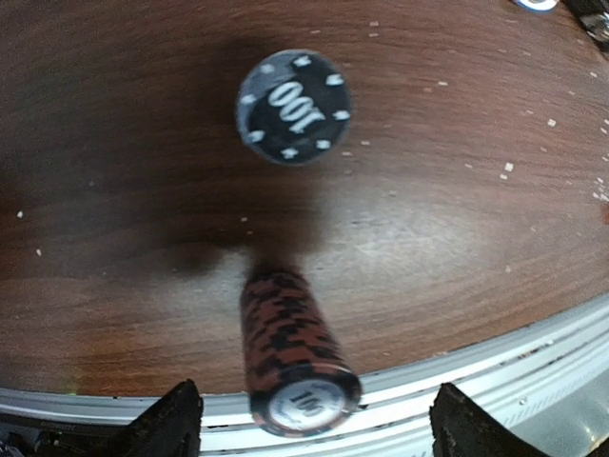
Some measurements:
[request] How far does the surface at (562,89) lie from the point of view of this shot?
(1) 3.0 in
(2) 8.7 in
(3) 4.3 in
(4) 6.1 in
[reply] (4) 6.1 in
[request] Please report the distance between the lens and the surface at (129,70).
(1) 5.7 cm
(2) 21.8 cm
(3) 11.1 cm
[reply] (3) 11.1 cm
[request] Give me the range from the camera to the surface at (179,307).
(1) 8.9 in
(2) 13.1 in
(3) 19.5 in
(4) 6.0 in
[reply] (4) 6.0 in
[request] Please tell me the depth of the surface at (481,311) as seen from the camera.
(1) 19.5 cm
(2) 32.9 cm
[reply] (1) 19.5 cm
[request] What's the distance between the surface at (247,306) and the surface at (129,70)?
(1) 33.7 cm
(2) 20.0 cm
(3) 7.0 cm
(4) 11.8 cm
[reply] (4) 11.8 cm
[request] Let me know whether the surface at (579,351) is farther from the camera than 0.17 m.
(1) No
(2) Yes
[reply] (2) Yes
